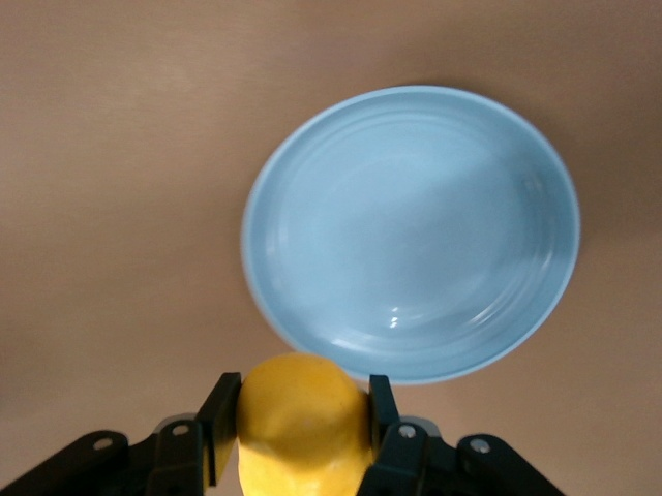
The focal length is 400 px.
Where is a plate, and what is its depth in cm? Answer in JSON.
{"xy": [410, 229], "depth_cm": 25.7}
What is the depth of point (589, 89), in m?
0.21
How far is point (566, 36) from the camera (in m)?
0.20
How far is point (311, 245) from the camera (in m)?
0.27
